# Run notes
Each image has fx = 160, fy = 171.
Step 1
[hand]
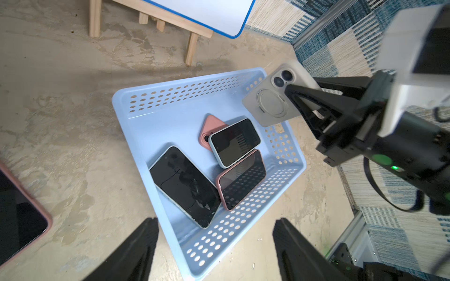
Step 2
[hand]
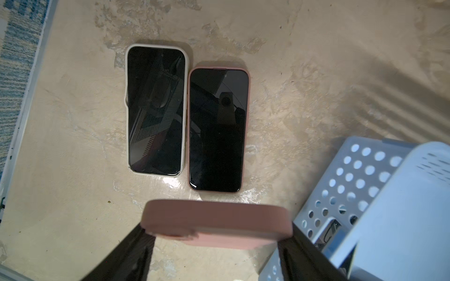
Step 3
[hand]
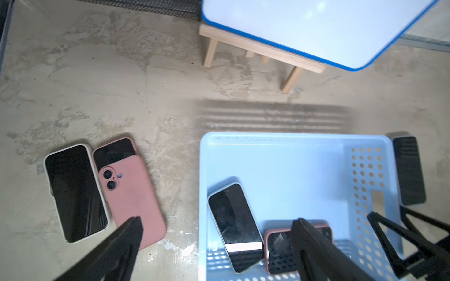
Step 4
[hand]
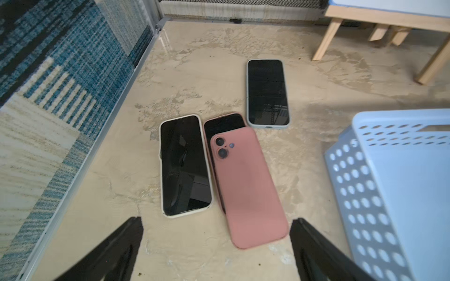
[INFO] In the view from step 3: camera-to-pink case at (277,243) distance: 0.302m
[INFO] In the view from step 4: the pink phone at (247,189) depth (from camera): 0.217m
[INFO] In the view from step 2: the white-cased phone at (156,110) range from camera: 0.194m
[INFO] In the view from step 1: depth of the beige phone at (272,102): 0.263m
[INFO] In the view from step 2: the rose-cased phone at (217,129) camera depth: 0.193m
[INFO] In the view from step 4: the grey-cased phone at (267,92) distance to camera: 0.287m
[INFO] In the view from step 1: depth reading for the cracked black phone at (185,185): 0.286m
